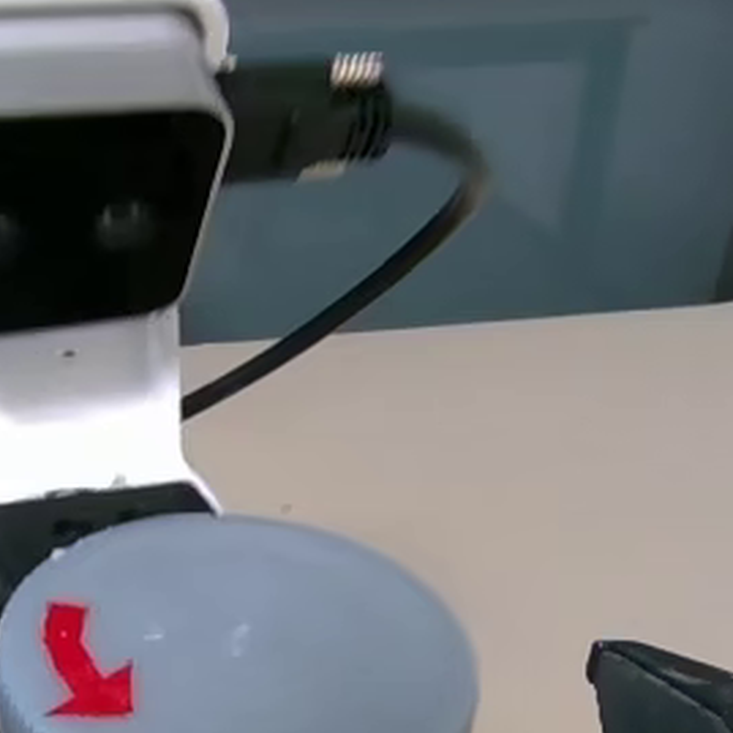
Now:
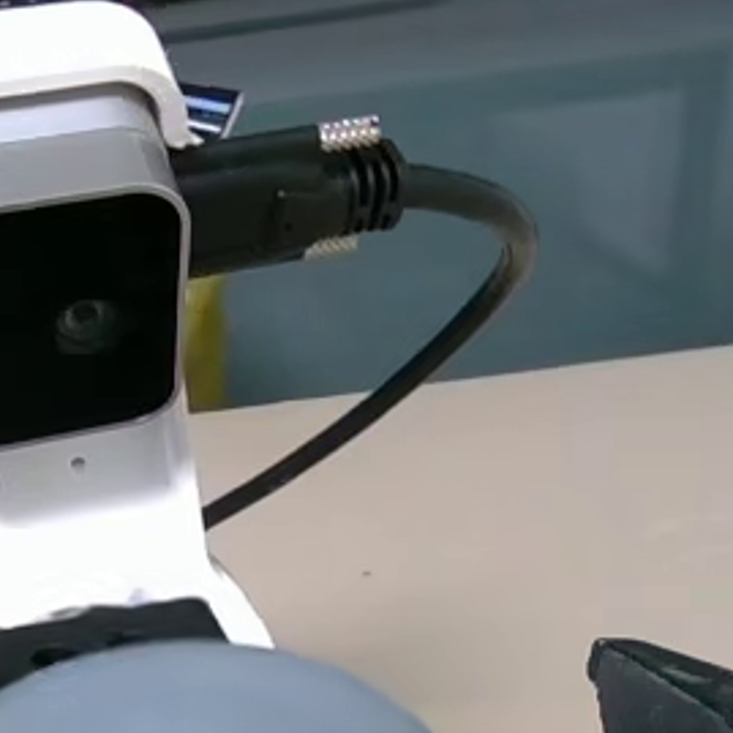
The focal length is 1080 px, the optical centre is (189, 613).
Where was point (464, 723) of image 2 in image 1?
hidden
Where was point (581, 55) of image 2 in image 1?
[491, 18]
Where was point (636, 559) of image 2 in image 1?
[527, 506]
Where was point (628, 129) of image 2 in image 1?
[531, 95]
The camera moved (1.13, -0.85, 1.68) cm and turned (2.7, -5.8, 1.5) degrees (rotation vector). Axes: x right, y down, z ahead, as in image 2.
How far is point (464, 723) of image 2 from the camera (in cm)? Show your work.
Match in image 1: hidden, so can't triangulate
Depth by eye ≈ 40.8 cm
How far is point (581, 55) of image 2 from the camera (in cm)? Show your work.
Match in image 1: (491, 18)
Lens distortion: small
Without the rotation = (491, 18) rotated by (-2.7, 5.8, -1.5) degrees = (588, 55)
Parallax in x = 588 − 581 = 7 px, too small to triangulate
Depth by eye ≈ 112.9 cm
